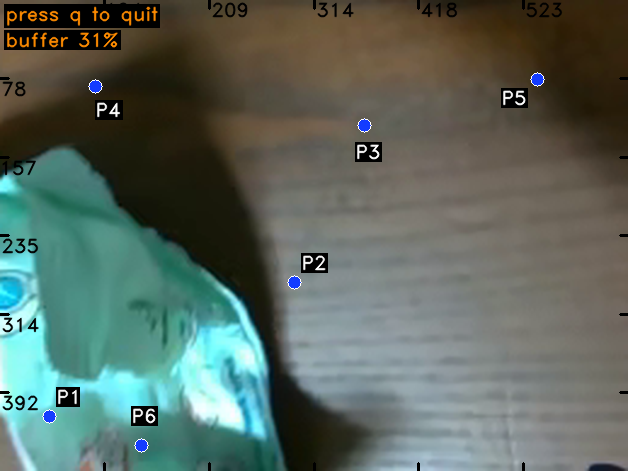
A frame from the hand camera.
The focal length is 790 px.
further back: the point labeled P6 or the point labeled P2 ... The point labeled P2.
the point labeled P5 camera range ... 0.15 metres.
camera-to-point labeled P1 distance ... 0.13 metres.
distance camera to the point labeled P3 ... 0.16 metres.
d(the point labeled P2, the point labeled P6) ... 0.05 metres.
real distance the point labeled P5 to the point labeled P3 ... 0.03 metres.
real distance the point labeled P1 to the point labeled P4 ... 0.07 metres.
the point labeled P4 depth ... 0.16 metres.
